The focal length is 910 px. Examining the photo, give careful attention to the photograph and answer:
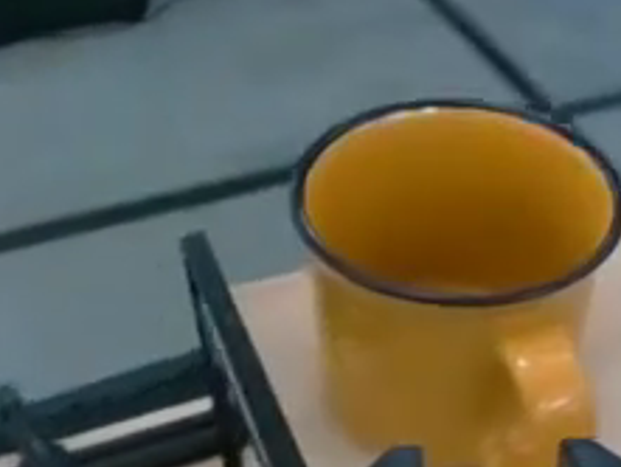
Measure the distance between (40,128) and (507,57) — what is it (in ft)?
4.123

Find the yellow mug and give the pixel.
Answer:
[450, 291]

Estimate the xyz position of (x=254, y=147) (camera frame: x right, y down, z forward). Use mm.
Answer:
(-131, -205, 2284)

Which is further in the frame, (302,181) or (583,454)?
(302,181)

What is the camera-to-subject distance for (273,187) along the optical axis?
2154 millimetres

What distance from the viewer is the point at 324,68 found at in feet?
8.449

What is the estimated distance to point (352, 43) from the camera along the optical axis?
266.9 centimetres

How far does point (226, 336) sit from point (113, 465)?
19.7 centimetres

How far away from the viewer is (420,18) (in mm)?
2776

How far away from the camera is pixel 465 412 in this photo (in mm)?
298

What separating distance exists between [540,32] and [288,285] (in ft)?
8.020

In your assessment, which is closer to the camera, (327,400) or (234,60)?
(327,400)

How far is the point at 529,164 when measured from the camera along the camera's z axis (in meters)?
0.327

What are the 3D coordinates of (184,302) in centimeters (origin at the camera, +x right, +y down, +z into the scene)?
(-25.0, 14.1, 186.3)

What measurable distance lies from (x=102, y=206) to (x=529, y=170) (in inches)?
74.02

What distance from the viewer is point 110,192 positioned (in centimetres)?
217.4

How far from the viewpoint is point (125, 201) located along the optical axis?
2142mm

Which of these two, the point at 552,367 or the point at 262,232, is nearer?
the point at 552,367
